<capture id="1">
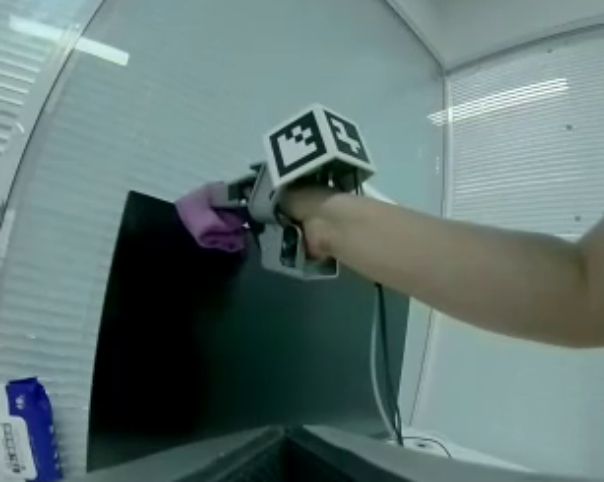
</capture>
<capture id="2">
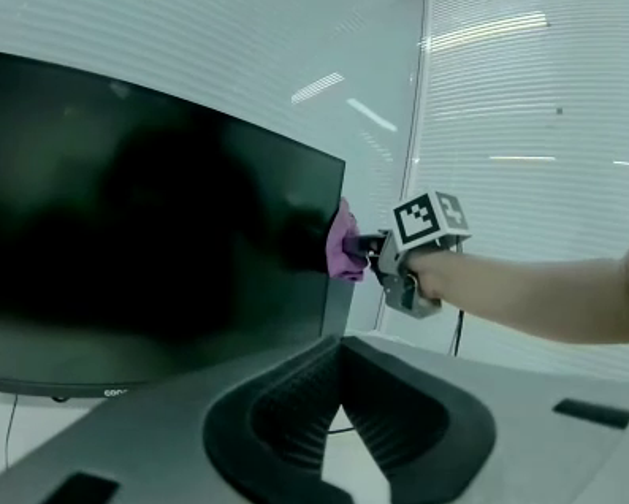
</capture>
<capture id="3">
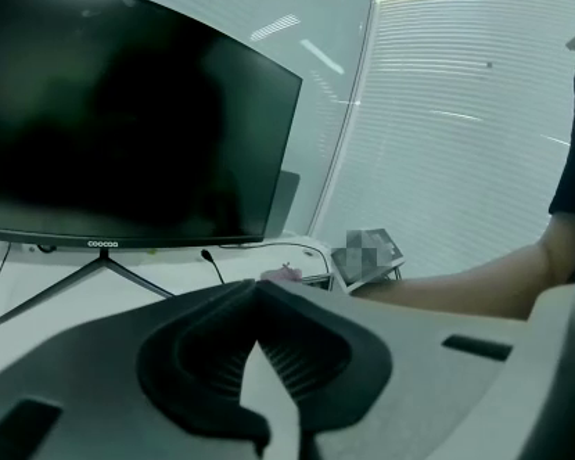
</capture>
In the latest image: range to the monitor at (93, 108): 16.3 cm
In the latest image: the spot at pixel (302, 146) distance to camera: 69.1 cm
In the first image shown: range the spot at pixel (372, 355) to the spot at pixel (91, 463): 51.6 cm
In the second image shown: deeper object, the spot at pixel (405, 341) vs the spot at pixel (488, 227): the spot at pixel (405, 341)
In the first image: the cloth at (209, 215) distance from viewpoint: 36.4 cm
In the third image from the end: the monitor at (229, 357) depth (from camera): 38.0 cm
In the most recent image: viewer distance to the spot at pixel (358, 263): 26.9 cm
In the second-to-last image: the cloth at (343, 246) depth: 40.7 cm
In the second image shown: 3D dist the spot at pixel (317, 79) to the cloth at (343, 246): 43.9 cm
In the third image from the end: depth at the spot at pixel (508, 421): 76.4 cm
